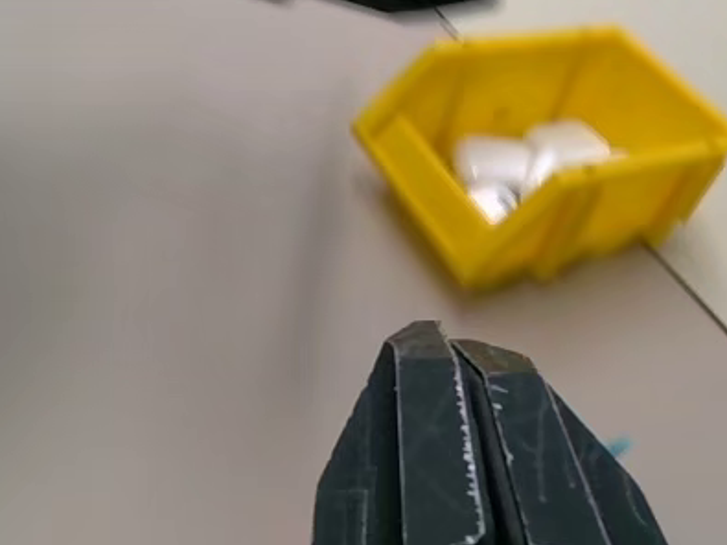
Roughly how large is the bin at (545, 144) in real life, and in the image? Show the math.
Actual size ≈ 14.2 cm
Endpoints: (448, 40), (636, 243)
Size in pixels = sqrt((636 - 448)^2 + (243 - 40)^2) = 277 px
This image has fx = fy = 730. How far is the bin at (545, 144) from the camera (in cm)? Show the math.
Distance = focal length * actual size / size in pixels = 730 * 14.2 / 277 = 37.4 cm
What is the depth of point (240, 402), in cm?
30.0
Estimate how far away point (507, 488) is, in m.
0.063
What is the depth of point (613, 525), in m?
0.064
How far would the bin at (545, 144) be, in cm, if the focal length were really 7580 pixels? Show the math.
Distance = focal length * actual size / size in pixels = 7580 * 14.2 / 277 = 388.6 cm
